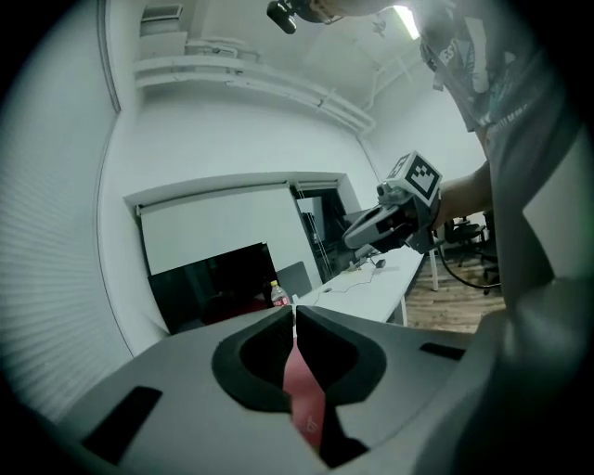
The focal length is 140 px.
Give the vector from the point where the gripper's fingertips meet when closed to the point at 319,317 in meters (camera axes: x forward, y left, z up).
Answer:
(-0.026, -0.008, 0.002)

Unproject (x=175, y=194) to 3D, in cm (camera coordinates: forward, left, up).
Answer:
(79.6, 85.2, 31.8)

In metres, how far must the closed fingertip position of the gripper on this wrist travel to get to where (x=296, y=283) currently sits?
0.859

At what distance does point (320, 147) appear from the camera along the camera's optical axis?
5.084 ft

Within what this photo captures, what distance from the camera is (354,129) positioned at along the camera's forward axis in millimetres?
2132

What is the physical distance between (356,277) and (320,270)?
47.8cm

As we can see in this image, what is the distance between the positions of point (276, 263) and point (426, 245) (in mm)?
1013

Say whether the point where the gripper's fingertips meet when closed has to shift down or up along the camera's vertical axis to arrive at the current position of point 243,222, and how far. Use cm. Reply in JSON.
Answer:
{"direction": "up", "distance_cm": 18.2}

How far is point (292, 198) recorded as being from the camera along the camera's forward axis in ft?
4.353

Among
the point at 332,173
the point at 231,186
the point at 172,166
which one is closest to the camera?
the point at 172,166

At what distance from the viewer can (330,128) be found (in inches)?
72.55

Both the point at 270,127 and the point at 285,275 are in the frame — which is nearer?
the point at 285,275

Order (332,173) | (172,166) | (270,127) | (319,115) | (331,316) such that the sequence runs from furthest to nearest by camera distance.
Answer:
1. (319,115)
2. (332,173)
3. (270,127)
4. (172,166)
5. (331,316)

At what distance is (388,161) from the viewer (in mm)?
2192

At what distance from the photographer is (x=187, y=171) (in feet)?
2.494

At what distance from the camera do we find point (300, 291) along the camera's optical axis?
935 millimetres

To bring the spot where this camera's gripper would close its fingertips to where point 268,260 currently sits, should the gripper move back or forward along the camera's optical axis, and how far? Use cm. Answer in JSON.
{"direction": "forward", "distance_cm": 62.4}

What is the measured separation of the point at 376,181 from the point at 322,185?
1257mm

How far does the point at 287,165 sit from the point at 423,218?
1.244 m

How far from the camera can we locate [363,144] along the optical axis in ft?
7.442

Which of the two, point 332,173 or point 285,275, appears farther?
point 332,173

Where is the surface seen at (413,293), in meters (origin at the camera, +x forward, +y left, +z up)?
(1.366, -1.455, -0.679)

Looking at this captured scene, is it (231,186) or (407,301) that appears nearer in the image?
(231,186)

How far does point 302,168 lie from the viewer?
1283 mm

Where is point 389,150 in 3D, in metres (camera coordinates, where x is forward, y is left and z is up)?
(2.104, -1.773, 1.671)

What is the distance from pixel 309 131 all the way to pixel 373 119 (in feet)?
5.101

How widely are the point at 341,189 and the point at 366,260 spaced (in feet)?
3.428
